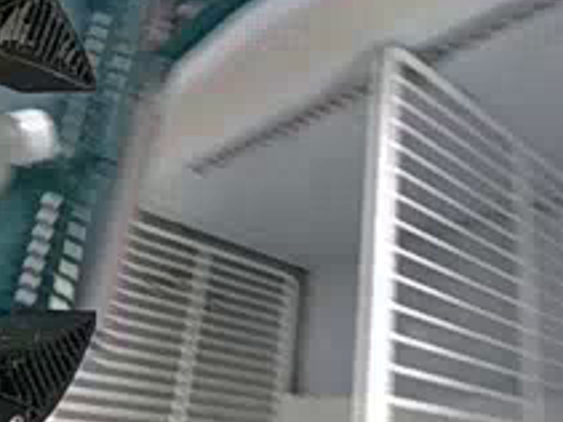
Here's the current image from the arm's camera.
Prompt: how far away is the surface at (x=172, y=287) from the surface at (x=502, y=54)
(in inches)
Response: roughly 20.5 in

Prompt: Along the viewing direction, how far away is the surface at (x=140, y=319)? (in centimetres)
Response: roughly 73.3 cm

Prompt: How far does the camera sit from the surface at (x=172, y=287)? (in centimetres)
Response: roughly 76.8 cm

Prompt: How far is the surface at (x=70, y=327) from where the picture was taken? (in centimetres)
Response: roughly 16.9 cm

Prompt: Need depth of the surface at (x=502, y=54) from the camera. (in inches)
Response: roughly 15.4 in

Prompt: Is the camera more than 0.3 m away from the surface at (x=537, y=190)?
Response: yes

